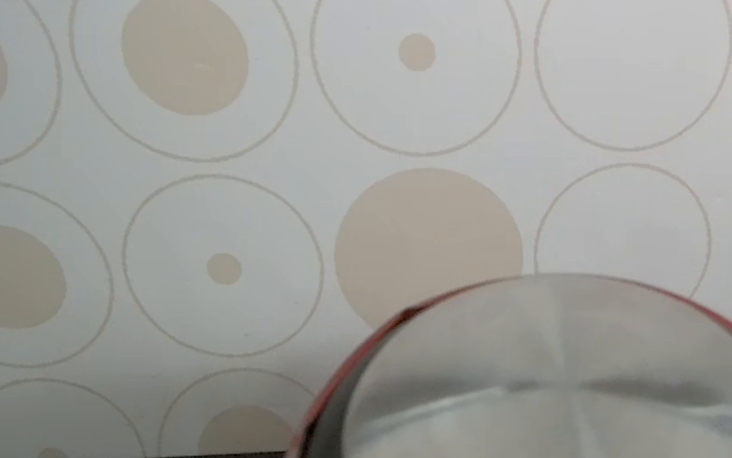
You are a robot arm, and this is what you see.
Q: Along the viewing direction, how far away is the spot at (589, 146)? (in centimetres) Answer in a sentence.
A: Along the camera's viewing axis, the spot at (589, 146) is 30.5 cm out.
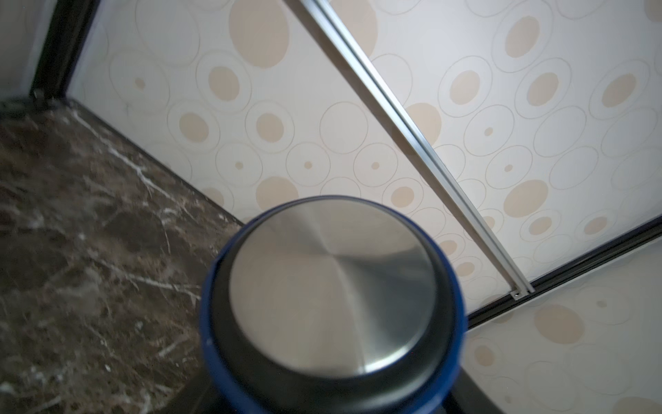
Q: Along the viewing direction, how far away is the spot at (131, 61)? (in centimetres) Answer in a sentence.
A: Along the camera's viewing axis, the spot at (131, 61) is 42.6 cm out.
